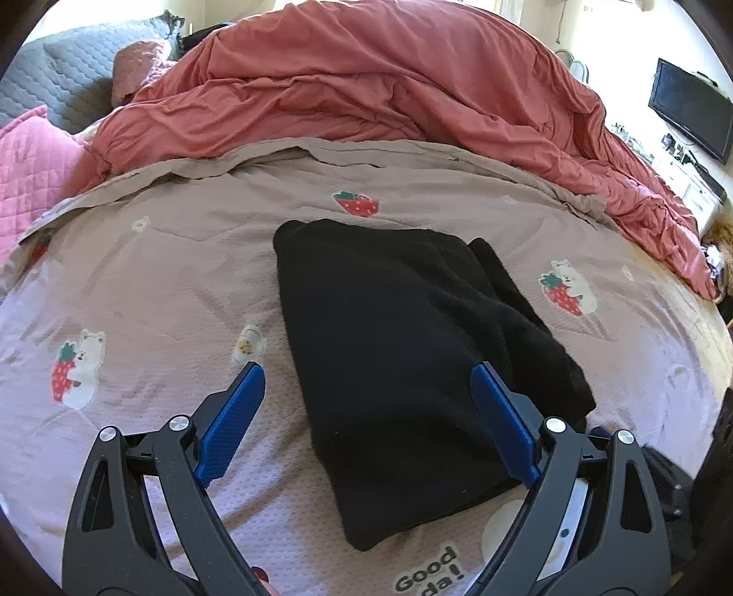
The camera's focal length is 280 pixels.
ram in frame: 0
point (376, 195) z-depth: 37.2 centimetres
farther from lens, point (177, 223) or the mauve bedspread at (161, 284): point (177, 223)
the rumpled coral duvet at (367, 87) depth value: 42.3 centimetres
black garment position in the image: (403, 349)
